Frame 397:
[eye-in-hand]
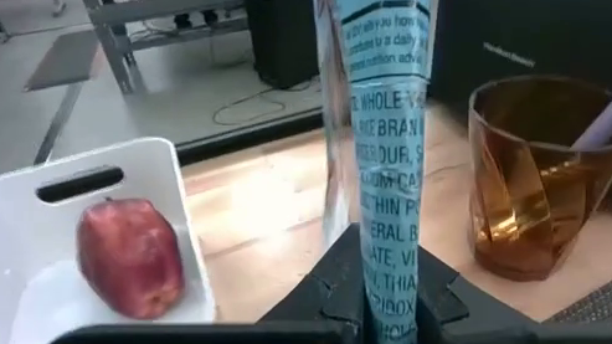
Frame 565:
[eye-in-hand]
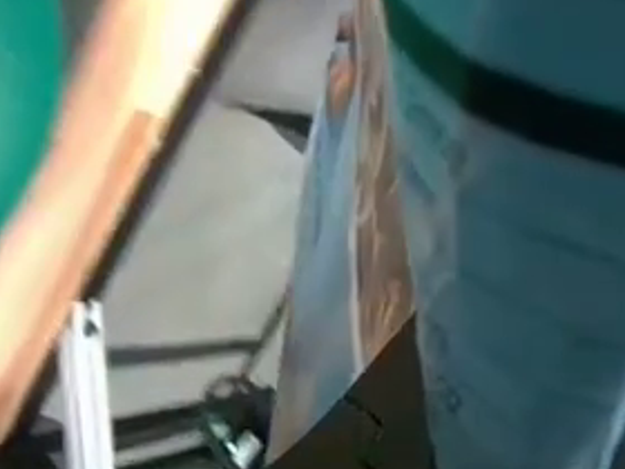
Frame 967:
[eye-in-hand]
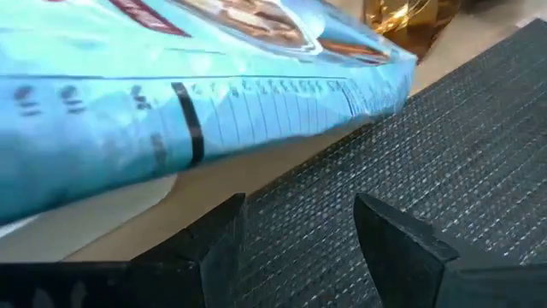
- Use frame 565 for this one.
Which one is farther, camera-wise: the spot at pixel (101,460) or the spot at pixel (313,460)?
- the spot at pixel (101,460)
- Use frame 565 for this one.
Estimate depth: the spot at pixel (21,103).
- approximately 30.6 centimetres
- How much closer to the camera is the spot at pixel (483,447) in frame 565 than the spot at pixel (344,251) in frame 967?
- 9.2 centimetres
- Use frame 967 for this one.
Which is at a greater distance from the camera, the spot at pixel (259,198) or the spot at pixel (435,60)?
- the spot at pixel (435,60)
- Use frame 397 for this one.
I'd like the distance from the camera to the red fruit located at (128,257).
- approximately 24.5 centimetres
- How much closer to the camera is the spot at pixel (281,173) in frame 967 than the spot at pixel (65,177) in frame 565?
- 21.2 centimetres
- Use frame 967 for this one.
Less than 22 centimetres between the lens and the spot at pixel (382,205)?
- yes
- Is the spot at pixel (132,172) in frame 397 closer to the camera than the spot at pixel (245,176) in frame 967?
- no
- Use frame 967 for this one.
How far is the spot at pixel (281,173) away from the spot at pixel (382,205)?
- approximately 9.6 centimetres
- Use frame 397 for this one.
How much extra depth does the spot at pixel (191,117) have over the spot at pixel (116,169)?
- approximately 200.1 centimetres
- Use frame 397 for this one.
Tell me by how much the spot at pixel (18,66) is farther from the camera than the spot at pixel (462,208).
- approximately 297.3 centimetres
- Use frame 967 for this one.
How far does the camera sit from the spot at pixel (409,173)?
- approximately 17.8 centimetres
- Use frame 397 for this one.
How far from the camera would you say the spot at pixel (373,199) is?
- approximately 6.5 centimetres
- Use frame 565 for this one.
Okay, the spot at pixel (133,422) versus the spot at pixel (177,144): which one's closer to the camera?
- the spot at pixel (177,144)
